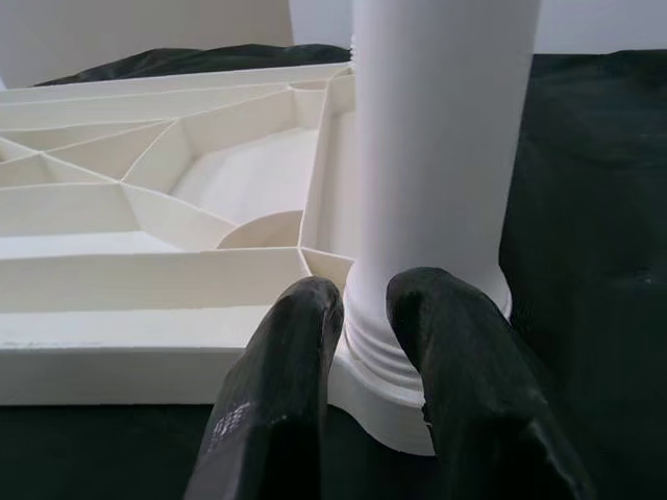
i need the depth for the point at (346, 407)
That's 13 cm.

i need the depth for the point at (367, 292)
That's 12 cm.

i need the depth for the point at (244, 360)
That's 7 cm.

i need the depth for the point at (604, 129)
That's 31 cm.

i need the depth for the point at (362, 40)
That's 9 cm.

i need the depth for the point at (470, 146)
That's 9 cm.

